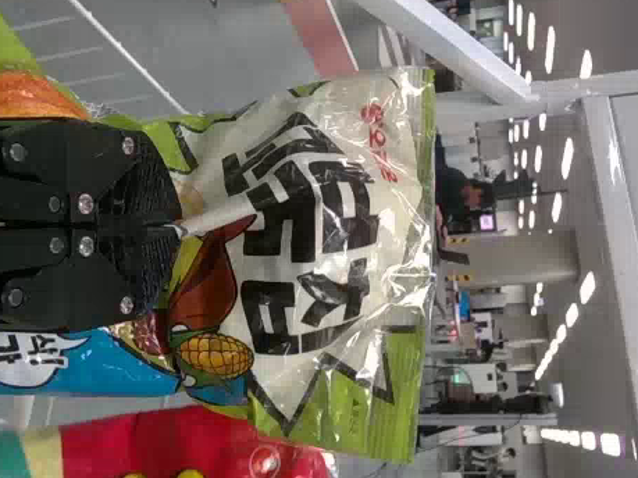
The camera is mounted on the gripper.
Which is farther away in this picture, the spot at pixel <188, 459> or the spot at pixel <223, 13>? The spot at pixel <223, 13>
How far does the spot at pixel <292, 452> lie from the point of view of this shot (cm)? 25.4 cm
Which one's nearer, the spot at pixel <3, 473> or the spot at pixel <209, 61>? The spot at pixel <3, 473>
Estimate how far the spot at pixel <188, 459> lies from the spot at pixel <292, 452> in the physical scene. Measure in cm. 4.6 cm
